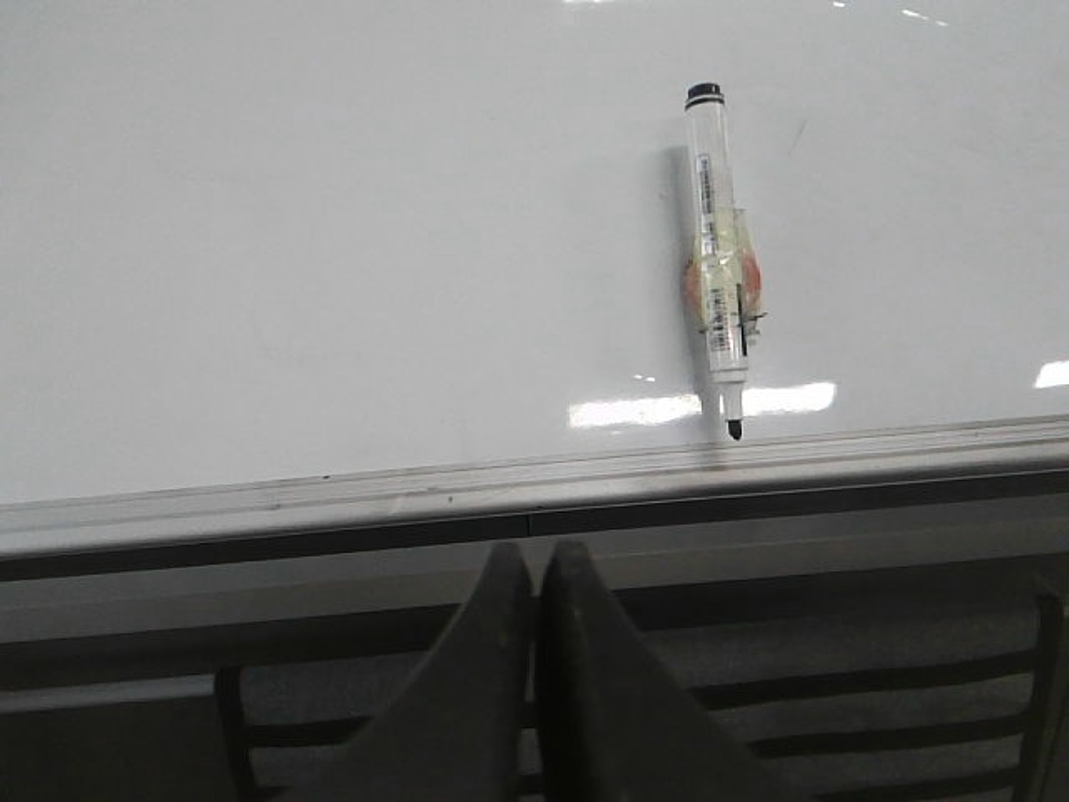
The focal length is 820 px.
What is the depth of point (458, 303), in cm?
32.9
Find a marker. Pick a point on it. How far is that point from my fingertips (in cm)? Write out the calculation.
Where the fingertips would meet: pixel (532, 601), depth ≈ 11.6 cm
Marker: pixel (719, 258), depth ≈ 30.8 cm
Forward = object depth - fingertip depth = 30.8 - 11.6 = 19.2 cm
Right of the fingertips ≈ 6.9 cm
Down from the fingertips ≈ -7.4 cm
Total distance = sqrt(forward^2 + right^2 + down^2) = sqrt(19.2^2 + 6.9^2 + (-7.4)^2) = 21.7 cm
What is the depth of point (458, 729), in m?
0.070
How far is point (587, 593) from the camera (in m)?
0.096
